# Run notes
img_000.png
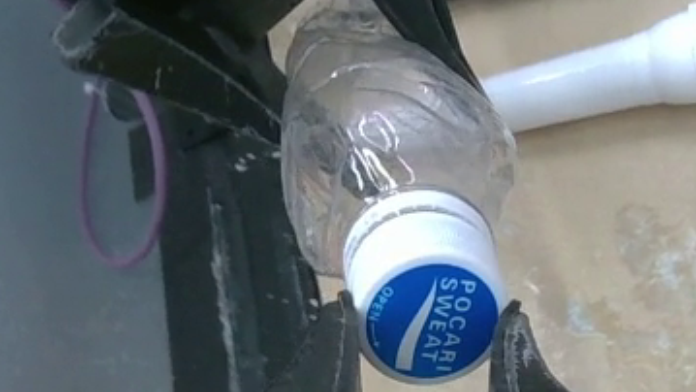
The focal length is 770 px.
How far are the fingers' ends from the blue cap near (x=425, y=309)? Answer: 13 millimetres
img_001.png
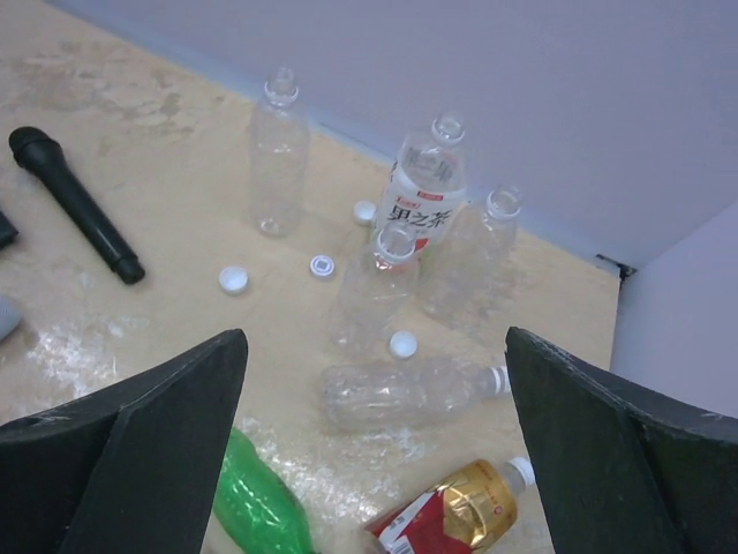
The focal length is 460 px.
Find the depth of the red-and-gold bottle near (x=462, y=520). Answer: 413 millimetres
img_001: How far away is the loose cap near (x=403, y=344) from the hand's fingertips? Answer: 385 millimetres
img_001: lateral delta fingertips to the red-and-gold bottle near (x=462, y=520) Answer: 78 millimetres right
